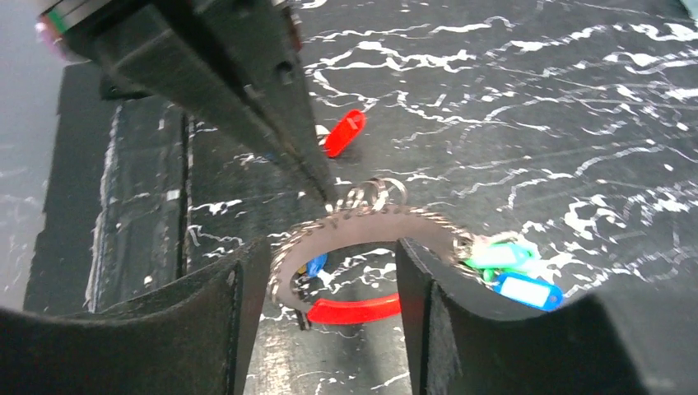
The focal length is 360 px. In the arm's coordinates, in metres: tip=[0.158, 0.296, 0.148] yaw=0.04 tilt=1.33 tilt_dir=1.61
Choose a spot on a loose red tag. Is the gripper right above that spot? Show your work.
Loose red tag: at (343, 132)
Where the gripper would land: (343, 298)
Offset right in the picture ≈ 0.002 m
Offset up in the picture ≈ 0.137 m
Picture right, in the arm's axes = (cos(yaw), sin(yaw)) = (cos(0.04), sin(0.04)) = (0.999, 0.040)
Picture up, in the arm's axes = (-sin(yaw), cos(yaw)) = (-0.040, 0.999)
Move = offset right × picture right + offset up × picture up = 0.002 × (0.999, 0.040) + 0.137 × (-0.040, 0.999) = (-0.003, 0.137) m
New position = tip + move = (0.158, 0.296) + (-0.003, 0.137) = (0.155, 0.433) m
Distance to move = √((-0.003)² + 0.137²) = 0.137 m
Lined up (within 0.02 m)? 0.137 ≥ 0.02, so no
